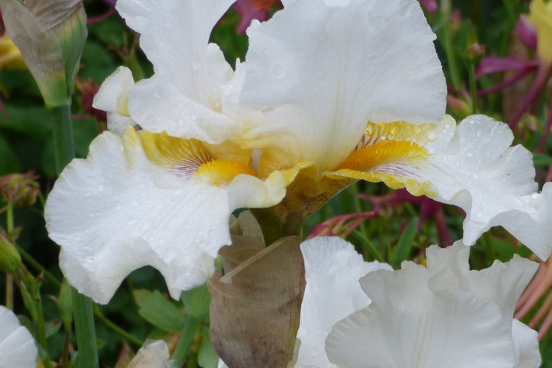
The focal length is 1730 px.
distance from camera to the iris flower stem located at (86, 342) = 557 millimeters
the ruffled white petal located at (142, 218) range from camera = 424 millimeters
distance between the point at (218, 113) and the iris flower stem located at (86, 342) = 134 millimeters
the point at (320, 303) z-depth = 515 millimeters
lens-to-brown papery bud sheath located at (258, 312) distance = 449 millimeters
